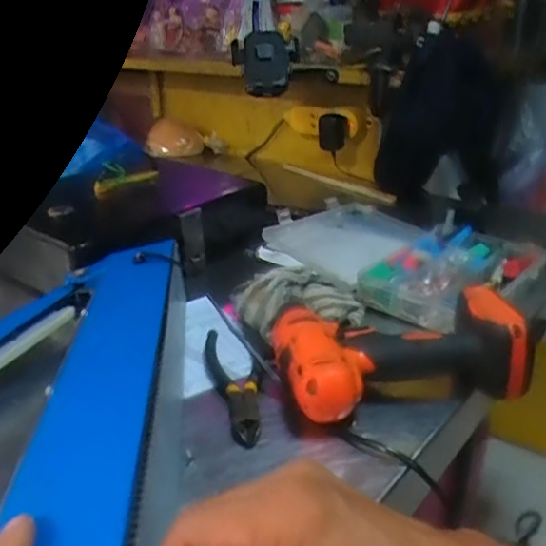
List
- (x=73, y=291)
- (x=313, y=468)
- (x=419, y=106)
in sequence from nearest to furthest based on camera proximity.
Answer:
(x=313, y=468)
(x=73, y=291)
(x=419, y=106)

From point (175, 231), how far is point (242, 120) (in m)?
0.581

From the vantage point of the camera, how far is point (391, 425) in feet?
1.345

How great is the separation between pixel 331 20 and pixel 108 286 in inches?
24.25

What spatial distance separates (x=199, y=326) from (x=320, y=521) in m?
0.356

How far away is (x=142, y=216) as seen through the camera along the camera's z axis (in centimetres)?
69.6

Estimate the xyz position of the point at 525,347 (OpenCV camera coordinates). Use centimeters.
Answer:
(18.0, 5.3, 40.3)

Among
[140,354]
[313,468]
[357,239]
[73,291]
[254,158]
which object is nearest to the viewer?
[313,468]

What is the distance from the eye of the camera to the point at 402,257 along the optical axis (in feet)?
1.983

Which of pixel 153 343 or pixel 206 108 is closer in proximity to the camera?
pixel 153 343

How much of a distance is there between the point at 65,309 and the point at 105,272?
0.049 meters

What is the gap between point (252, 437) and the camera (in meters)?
0.398

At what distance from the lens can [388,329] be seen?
1.856 feet

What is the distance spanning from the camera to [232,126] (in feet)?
3.845

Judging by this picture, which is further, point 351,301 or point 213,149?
point 213,149

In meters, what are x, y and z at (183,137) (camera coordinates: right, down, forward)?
(-0.185, -0.279, 1.162)

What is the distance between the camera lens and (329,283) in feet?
1.937

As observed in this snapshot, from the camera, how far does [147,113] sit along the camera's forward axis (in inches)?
50.62

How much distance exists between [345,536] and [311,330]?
244 millimetres

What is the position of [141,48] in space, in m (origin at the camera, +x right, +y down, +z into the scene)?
(-0.269, -0.458, 1.155)

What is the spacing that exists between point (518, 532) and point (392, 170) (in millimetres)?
838

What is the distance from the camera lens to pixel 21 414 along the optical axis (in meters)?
0.429

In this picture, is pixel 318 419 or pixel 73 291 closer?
pixel 318 419
